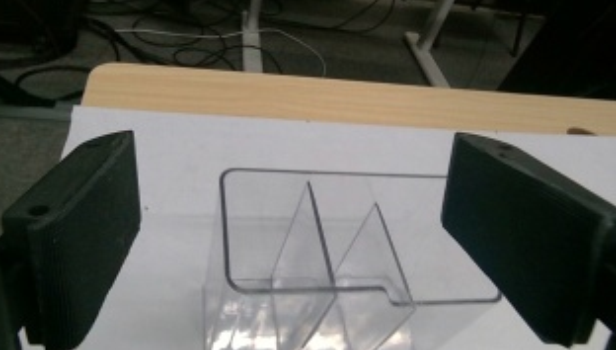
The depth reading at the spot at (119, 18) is 1.513m.
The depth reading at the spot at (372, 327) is 0.201m.
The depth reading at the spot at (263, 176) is 0.200m.
